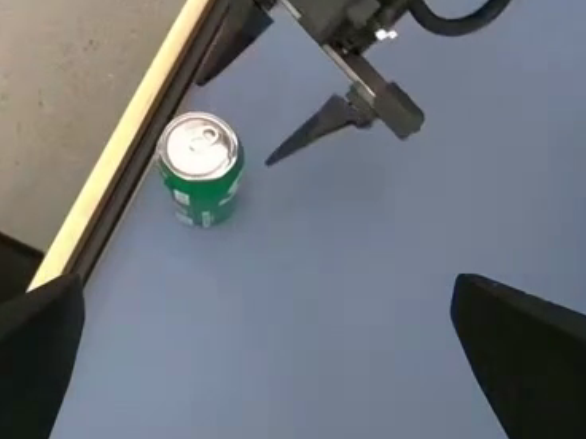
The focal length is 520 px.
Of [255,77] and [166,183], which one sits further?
[255,77]

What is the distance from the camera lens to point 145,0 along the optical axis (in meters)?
1.44

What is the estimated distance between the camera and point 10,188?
1276mm

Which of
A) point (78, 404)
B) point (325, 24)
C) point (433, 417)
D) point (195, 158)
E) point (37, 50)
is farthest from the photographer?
point (37, 50)

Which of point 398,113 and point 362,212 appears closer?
point 398,113

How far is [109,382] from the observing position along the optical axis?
435 millimetres

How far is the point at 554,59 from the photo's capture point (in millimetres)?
552

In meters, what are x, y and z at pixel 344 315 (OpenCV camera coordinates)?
(0.045, 0.088, 0.484)

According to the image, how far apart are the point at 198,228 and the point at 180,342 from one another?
4.19 inches

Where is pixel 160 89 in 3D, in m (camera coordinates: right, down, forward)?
(-0.132, -0.128, 0.493)

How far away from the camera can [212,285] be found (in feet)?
1.55

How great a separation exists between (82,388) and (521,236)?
426 millimetres

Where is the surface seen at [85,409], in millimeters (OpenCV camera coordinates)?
(-179, 164, 425)

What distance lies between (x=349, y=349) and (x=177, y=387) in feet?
0.52

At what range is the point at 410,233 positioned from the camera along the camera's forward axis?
50.9 cm

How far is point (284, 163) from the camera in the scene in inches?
20.16

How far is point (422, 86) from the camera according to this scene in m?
0.53

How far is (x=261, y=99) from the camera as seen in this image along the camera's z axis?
1.681 feet

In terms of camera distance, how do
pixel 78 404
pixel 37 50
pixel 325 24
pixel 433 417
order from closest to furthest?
pixel 325 24, pixel 78 404, pixel 433 417, pixel 37 50

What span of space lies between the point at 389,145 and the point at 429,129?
4.2cm

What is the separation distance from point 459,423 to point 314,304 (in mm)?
160

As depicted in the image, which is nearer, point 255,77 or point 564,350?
point 564,350

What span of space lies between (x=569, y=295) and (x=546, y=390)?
1.559 ft
